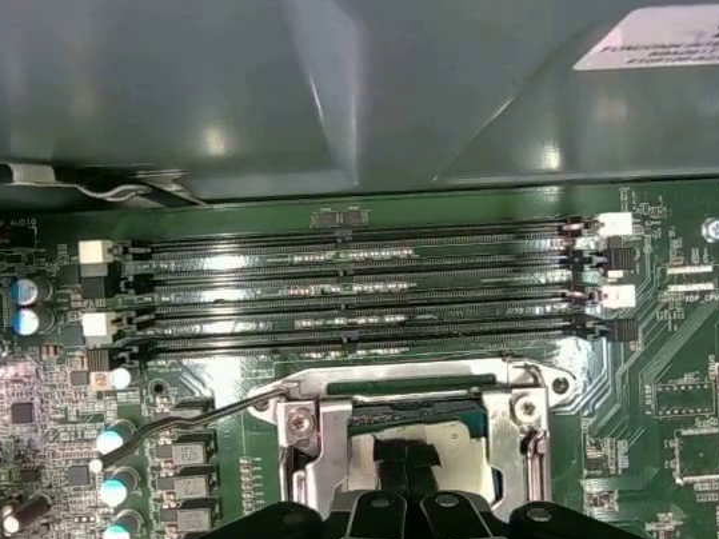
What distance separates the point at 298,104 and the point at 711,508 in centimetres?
18.5

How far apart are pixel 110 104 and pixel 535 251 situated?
12.6 cm

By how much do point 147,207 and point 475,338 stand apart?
0.111 meters

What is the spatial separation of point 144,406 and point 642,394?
15.9cm

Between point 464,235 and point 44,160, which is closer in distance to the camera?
point 44,160

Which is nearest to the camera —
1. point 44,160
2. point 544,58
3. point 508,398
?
point 544,58

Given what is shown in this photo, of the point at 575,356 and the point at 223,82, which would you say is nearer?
the point at 223,82

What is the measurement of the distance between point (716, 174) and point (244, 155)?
0.479ft

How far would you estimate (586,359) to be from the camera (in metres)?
0.167

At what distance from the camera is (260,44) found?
5.8 cm

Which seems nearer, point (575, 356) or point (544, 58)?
point (544, 58)

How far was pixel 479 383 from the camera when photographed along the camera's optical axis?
0.541 ft

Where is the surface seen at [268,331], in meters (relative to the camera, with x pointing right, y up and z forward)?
(-0.028, -0.019, 0.166)

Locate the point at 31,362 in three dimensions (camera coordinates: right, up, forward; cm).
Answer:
(-10.4, -2.9, 16.8)

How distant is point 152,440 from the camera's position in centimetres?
16.9

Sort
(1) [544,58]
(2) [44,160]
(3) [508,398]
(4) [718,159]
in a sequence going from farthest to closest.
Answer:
(3) [508,398] > (4) [718,159] > (2) [44,160] > (1) [544,58]

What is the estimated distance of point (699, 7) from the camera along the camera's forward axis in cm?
4.8

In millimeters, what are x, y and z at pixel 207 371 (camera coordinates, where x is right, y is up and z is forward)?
(-48, -32, 168)

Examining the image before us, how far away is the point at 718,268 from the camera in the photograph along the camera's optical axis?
16.6 centimetres

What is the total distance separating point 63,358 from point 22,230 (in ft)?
0.139

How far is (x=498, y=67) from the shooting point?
0.207 ft

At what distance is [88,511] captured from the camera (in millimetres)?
169

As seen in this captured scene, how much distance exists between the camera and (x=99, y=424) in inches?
6.64
